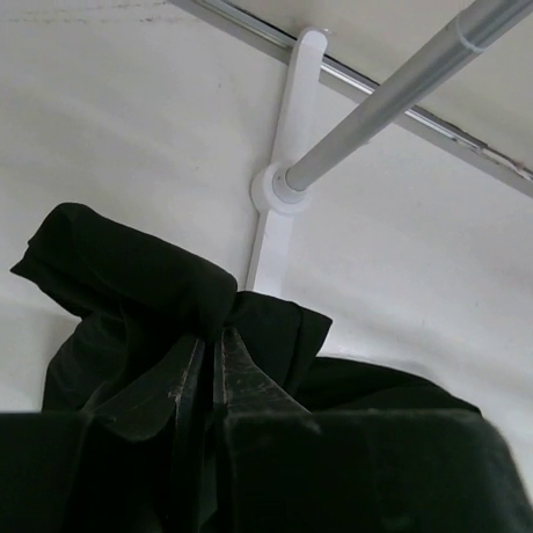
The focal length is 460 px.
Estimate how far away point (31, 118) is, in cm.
41.3
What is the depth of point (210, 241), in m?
0.441
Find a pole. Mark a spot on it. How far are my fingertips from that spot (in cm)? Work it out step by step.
Where the fingertips would meet: at (212, 334), depth ≈ 14.9 cm
Pole: at (477, 26), depth ≈ 21.6 cm
Ahead = object depth − fingertip depth = 21.6 − 14.9 = 6.7 cm
Right of the fingertips ≈ 12.5 cm
Down from the fingertips ≈ -14.1 cm
Distance = √(ahead² + right² + down²) = √(6.7² + 12.5² + (-14.1)²) = 20.0 cm
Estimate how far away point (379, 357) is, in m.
0.471
